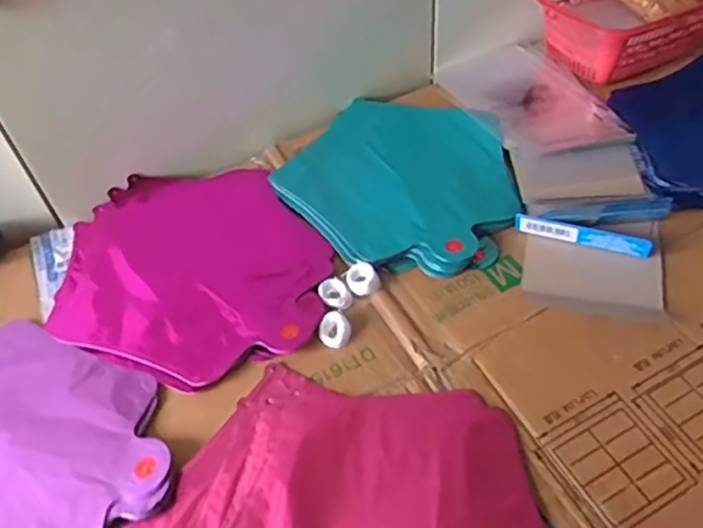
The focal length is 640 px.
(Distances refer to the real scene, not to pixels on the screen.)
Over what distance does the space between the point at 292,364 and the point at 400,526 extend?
157 mm

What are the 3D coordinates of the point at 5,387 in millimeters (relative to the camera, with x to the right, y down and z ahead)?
(-283, 101, 527)

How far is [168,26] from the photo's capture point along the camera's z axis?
2.056 feet

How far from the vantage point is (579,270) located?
579 millimetres

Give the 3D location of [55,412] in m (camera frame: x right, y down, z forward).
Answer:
(-0.233, 0.116, 0.507)

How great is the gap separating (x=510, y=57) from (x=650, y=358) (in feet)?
1.496

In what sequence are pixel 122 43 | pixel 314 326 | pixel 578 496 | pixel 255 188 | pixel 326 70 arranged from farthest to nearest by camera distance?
pixel 326 70, pixel 255 188, pixel 122 43, pixel 314 326, pixel 578 496

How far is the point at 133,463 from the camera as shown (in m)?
0.466

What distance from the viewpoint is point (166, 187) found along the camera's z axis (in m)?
0.692

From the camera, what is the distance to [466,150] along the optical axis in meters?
0.683

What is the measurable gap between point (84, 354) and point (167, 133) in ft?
0.853

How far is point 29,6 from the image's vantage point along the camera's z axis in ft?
1.701

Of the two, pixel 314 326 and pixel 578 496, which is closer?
pixel 578 496

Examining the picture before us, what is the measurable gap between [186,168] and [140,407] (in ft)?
1.002

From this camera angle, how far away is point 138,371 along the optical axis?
532 mm

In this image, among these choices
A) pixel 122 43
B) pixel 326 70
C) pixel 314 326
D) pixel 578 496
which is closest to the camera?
pixel 578 496

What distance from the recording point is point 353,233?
61.0cm

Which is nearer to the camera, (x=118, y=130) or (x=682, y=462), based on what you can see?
(x=682, y=462)

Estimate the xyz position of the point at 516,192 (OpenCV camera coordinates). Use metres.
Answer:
(0.166, -0.072, 0.646)

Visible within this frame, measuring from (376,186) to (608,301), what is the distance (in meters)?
0.248

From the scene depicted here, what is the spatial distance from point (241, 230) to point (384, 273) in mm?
149

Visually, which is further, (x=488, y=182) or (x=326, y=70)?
(x=326, y=70)

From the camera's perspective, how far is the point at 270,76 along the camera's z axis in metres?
0.729
